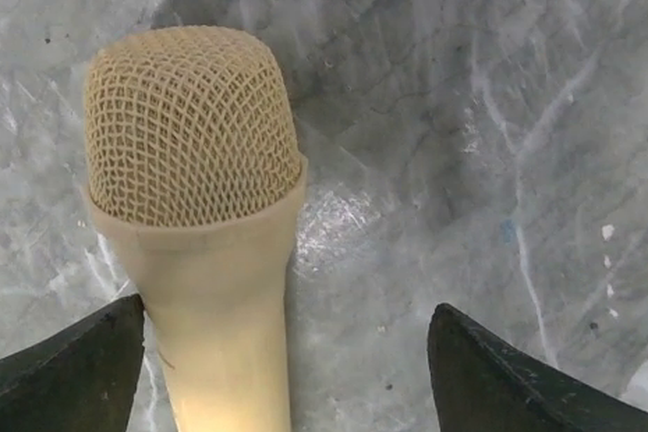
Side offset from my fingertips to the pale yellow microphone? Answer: 0.016 meters to the left
